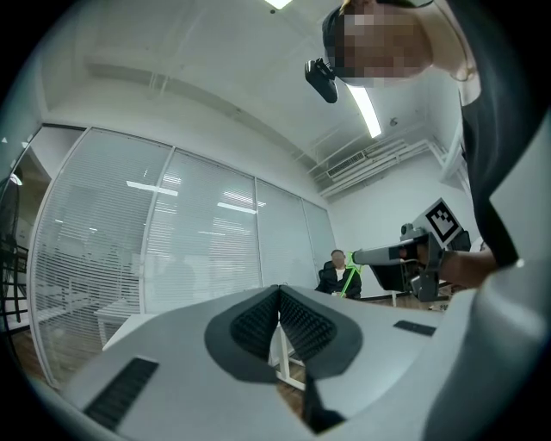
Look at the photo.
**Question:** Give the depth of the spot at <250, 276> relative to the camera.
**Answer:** The range from the camera to the spot at <250, 276> is 124 centimeters.

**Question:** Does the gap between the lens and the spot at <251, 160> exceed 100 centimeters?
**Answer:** yep

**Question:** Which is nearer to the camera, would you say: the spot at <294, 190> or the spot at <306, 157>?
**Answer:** Comparing how far the spot at <294, 190> and the spot at <306, 157> are from the camera, the nearer is the spot at <294, 190>.

